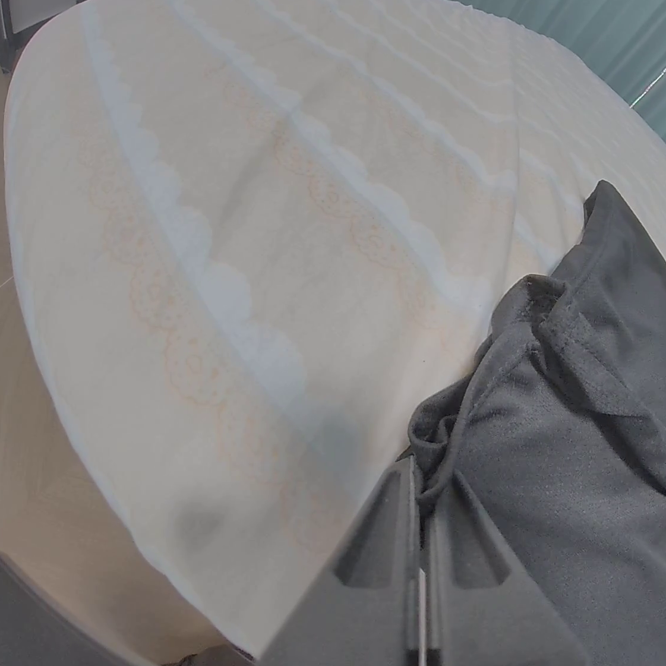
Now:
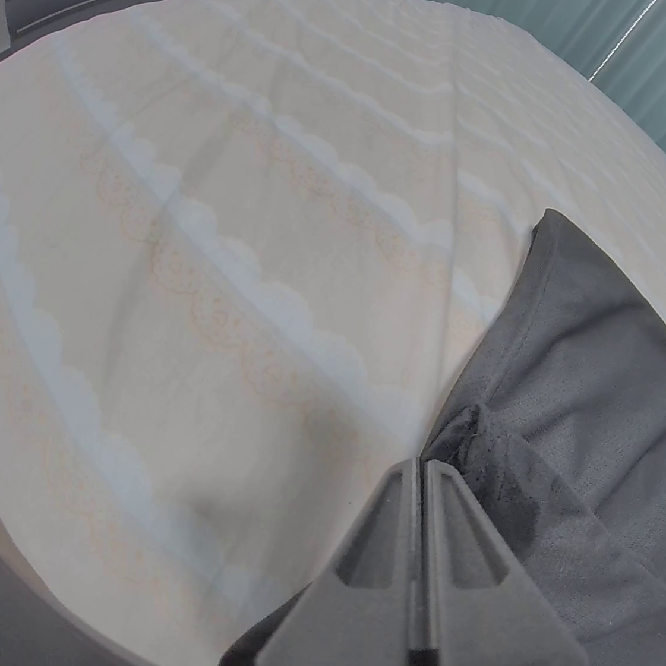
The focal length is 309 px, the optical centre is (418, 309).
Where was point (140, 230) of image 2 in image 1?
[265, 126]
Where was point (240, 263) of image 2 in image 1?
[351, 164]
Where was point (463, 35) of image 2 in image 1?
[518, 48]
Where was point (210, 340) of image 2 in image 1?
[324, 209]
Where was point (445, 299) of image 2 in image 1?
[509, 228]
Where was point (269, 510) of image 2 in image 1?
[358, 347]
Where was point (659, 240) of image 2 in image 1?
out of view
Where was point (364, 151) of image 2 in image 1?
[444, 115]
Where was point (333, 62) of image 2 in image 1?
[413, 49]
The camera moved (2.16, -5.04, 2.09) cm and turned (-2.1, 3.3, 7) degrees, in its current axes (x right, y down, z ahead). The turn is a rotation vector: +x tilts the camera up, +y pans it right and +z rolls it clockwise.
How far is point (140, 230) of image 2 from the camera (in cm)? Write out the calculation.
Match in image 1: (265, 126)
Lens distortion: too large to triangulate
Depth ≈ 9.7 cm
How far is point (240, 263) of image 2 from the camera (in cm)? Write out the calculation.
Match in image 1: (351, 164)
Lens distortion: too large to triangulate
Depth ≈ 11.1 cm
